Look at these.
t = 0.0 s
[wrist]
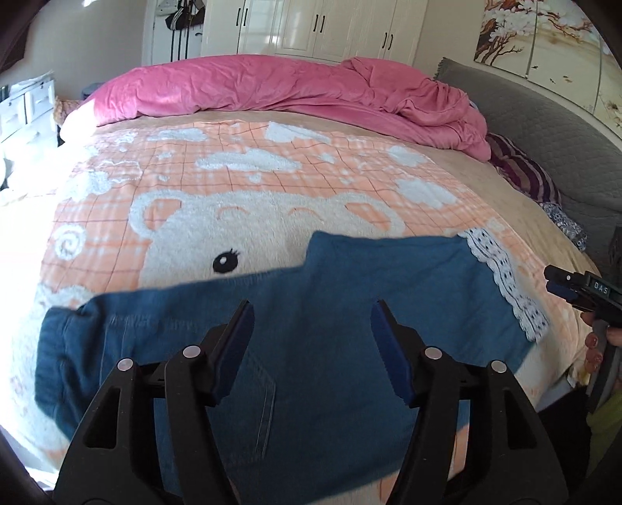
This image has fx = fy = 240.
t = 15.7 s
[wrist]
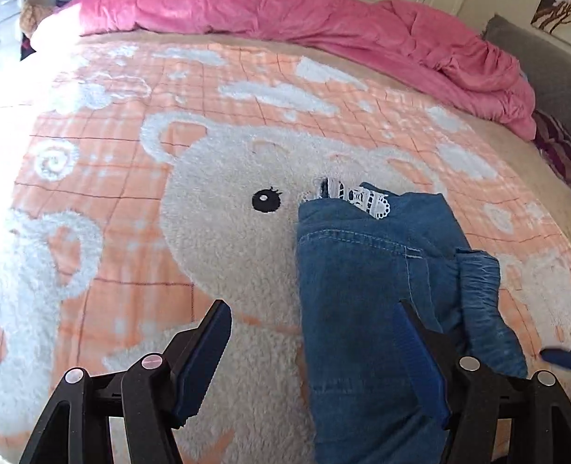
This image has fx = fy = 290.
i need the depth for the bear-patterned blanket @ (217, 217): 22.7 cm
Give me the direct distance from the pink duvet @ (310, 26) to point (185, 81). 48.2 cm
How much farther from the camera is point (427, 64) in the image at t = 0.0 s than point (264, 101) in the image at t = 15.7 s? 164.6 cm
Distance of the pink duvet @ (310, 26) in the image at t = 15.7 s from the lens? 64.4 cm
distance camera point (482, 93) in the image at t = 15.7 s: 69.4 cm
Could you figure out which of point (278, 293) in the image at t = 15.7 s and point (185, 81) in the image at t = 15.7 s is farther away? point (185, 81) in the image at t = 15.7 s
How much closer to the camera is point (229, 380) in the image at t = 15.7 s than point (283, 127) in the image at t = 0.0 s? 32.1 cm
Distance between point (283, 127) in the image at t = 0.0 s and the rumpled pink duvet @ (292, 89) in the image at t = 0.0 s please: 31.4 cm
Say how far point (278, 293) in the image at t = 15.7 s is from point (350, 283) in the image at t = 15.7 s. 5.5 cm
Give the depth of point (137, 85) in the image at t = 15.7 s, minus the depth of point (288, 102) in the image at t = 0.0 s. -33.3 cm
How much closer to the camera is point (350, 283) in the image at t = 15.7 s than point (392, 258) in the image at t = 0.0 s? 9.2 cm
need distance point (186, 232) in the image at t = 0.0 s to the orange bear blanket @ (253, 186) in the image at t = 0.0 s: 12.5 cm
